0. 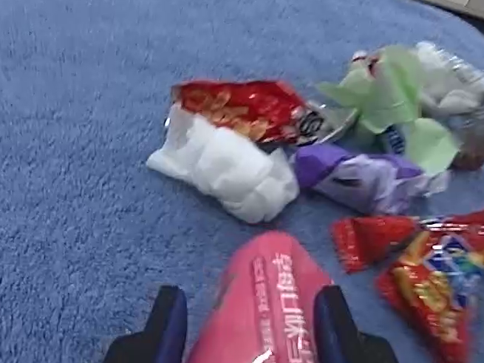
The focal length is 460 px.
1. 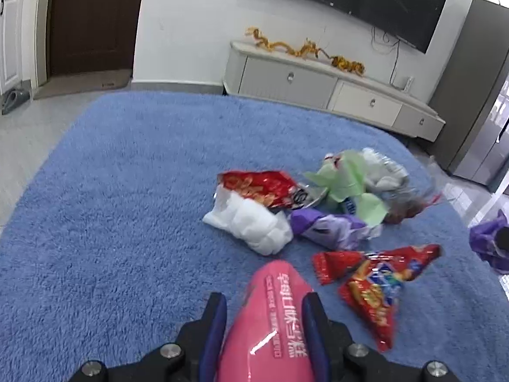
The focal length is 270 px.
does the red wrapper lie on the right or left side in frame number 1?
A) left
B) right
B)
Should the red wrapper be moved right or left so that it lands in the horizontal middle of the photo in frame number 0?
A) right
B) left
B)
